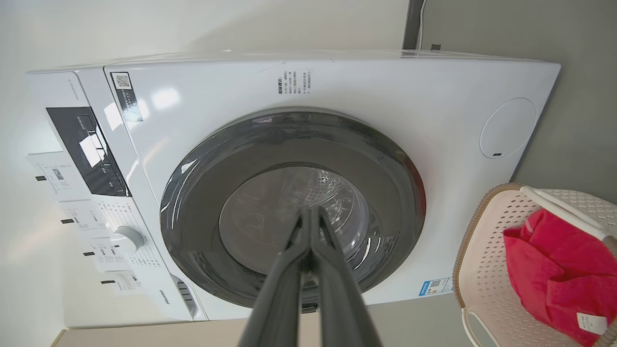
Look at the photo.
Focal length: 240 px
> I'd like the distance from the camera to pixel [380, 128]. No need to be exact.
It's 36 cm away.
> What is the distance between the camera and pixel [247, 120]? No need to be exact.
It's 32 cm away.
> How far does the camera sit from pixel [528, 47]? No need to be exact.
That's 39 cm.
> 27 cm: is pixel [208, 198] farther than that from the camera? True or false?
true
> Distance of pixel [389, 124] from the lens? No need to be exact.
Maybe 36 cm.
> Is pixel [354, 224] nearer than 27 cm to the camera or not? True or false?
false
